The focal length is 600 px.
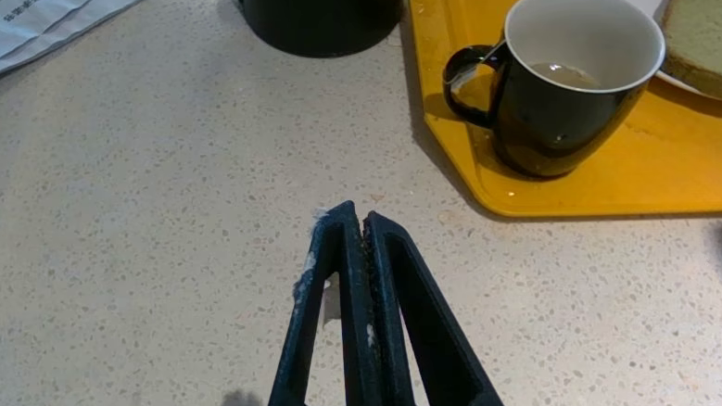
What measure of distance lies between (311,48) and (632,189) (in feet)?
0.834

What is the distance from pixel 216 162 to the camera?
1.371ft

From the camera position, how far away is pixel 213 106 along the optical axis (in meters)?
0.450

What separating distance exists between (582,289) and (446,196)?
104 millimetres

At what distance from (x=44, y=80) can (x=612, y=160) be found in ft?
1.404

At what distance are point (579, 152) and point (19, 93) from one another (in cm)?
40.7

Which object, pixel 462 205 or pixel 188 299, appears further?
pixel 462 205

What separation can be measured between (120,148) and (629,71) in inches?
13.35

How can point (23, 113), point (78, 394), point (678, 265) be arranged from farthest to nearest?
point (23, 113) → point (678, 265) → point (78, 394)

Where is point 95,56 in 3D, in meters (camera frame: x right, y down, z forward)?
(-0.215, -0.119, 0.472)

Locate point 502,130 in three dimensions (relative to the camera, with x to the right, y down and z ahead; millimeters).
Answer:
(89, -46, 398)

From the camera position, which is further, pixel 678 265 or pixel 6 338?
pixel 678 265

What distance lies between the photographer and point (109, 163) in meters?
0.412

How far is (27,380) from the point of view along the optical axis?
12.74 inches

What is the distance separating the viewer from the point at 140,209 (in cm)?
39.1

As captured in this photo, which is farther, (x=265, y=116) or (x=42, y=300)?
(x=265, y=116)

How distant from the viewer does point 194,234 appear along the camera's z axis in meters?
0.382

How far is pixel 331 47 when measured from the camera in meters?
0.476

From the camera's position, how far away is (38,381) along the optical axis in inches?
12.73

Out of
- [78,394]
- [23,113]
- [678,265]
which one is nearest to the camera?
[78,394]

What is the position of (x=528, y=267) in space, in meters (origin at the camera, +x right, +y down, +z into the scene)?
(0.104, 0.041, 0.386)

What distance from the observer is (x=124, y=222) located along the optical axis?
38.5cm

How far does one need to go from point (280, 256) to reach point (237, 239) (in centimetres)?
3.1
